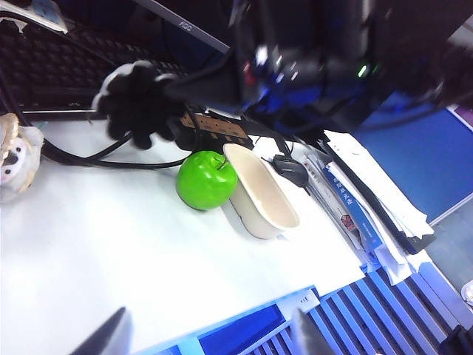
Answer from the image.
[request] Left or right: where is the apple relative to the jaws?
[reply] left
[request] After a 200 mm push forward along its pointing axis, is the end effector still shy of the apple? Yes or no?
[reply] yes
